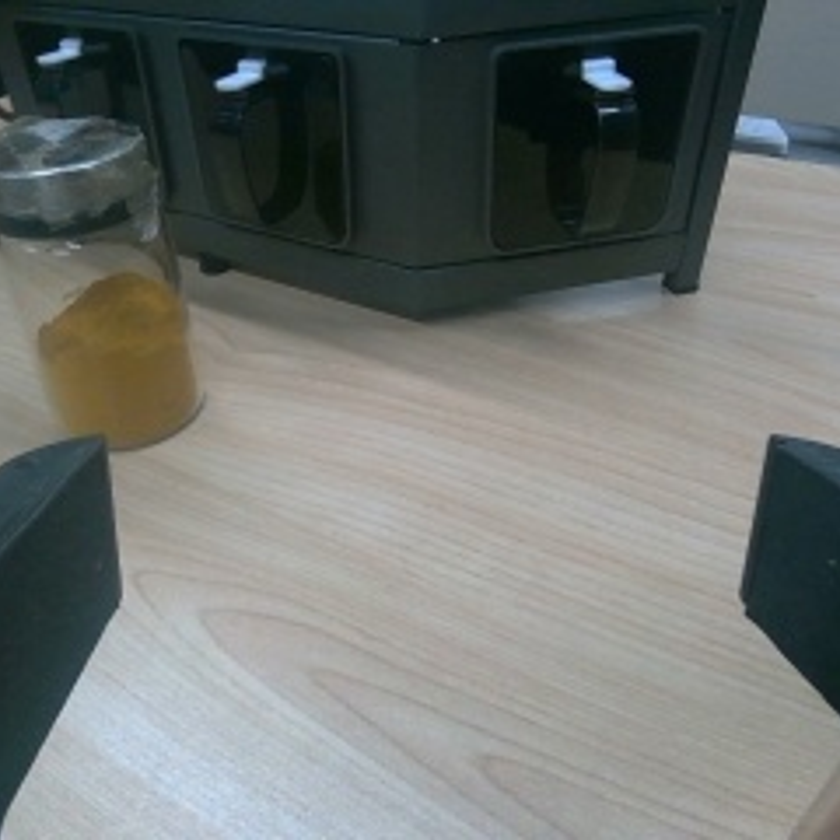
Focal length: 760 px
The length of the metal-lidded jar is what?
=> roughly 11.7 cm
Determine the physical width of the metal-lidded jar.
=> roughly 5.4 cm
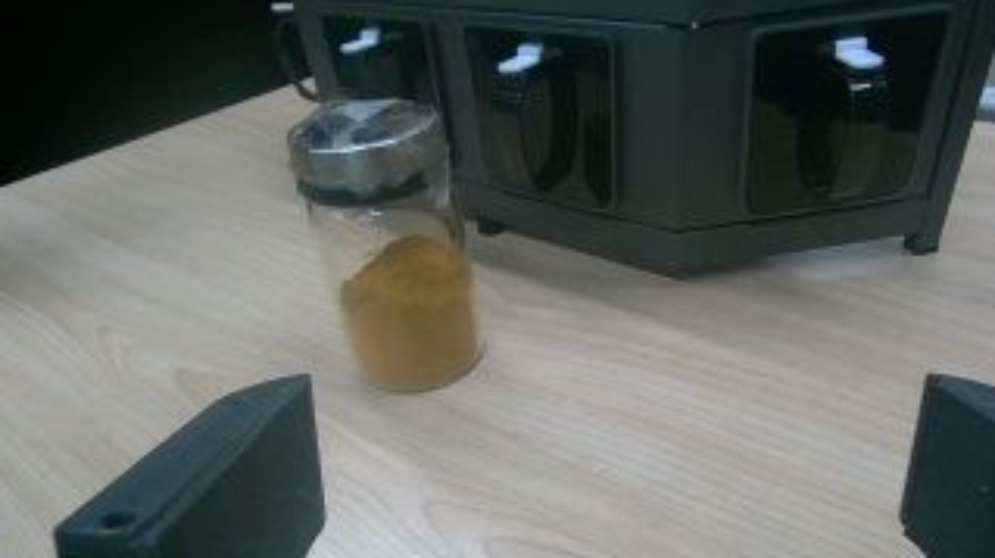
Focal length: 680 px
The length of the foil-sealed spice jar is what?
=> roughly 11.5 cm
Determine the physical width of the foil-sealed spice jar.
=> roughly 5.4 cm
